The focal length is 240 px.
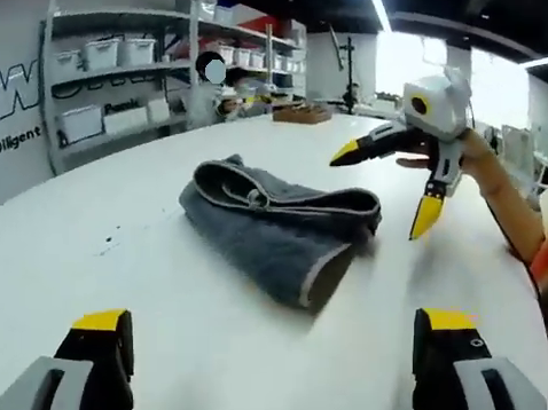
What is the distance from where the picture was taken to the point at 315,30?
471.9cm

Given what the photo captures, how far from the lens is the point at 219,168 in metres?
0.315

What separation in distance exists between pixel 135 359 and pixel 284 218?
0.210 m

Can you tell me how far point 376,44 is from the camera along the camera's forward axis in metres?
4.398

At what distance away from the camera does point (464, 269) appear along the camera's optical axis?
23.8 cm

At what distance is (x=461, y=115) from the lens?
0.659 ft

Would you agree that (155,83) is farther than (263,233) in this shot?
Yes

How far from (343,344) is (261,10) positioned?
5.070 meters

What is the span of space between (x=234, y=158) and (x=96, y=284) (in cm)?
27.6

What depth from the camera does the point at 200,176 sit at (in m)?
0.316

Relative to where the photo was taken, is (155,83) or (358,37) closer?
(155,83)

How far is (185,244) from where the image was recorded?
300 millimetres

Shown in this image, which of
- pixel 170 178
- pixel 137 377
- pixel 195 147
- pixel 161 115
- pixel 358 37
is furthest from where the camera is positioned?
pixel 358 37

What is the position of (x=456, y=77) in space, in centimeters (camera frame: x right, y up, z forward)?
(20.4, 14.3, 18.4)

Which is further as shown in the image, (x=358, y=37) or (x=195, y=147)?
(x=358, y=37)

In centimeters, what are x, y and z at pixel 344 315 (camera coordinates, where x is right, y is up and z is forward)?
(6.6, -10.2, 20.2)

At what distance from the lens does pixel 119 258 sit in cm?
26.4

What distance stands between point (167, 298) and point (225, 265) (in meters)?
0.077

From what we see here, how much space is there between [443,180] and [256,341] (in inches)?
9.48

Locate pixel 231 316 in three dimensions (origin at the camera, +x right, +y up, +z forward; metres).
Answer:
(-0.039, -0.102, 0.203)

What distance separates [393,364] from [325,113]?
4.541 feet

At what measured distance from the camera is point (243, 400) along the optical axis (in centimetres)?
13.0

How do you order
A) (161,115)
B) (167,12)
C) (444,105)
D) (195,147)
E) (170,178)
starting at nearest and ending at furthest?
(444,105) < (170,178) < (195,147) < (167,12) < (161,115)
